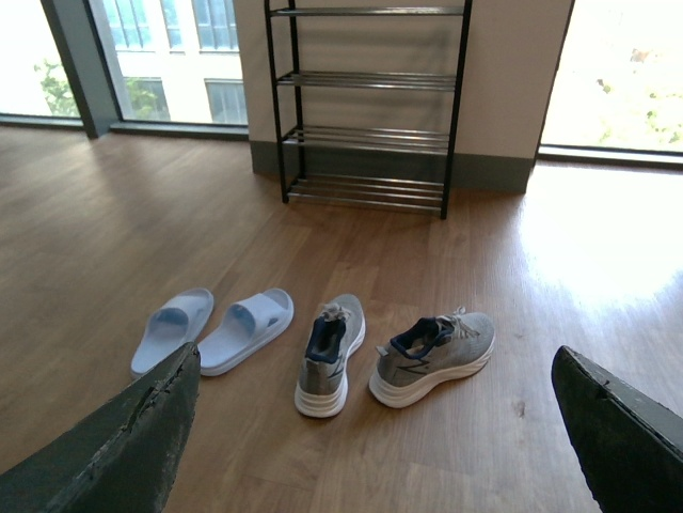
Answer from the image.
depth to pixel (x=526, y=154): 1.3 meters.
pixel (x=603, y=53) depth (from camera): 1.6 meters.
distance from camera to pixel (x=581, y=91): 1.7 meters.
